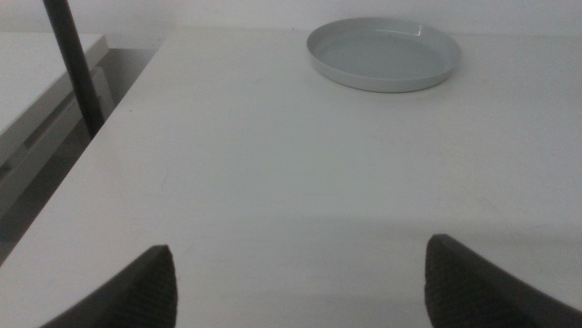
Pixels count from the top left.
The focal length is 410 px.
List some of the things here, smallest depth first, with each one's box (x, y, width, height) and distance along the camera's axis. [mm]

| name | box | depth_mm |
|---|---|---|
| white table | [0, 28, 582, 299] | 327 |
| black metal pole | [43, 0, 62, 138] | 354 |
| white table | [0, 32, 108, 183] | 487 |
| gray round plate | [307, 17, 154, 75] | 526 |

